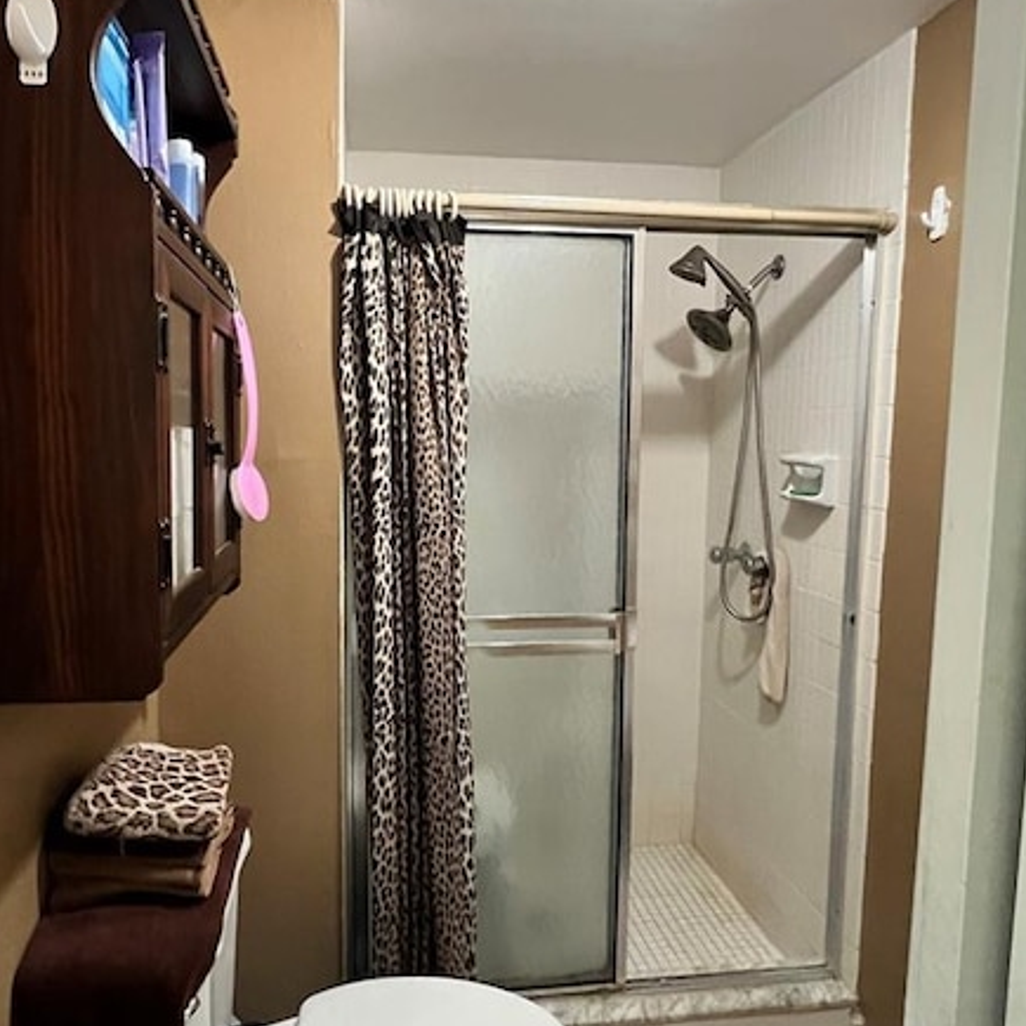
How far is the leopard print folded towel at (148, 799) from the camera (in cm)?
112.3
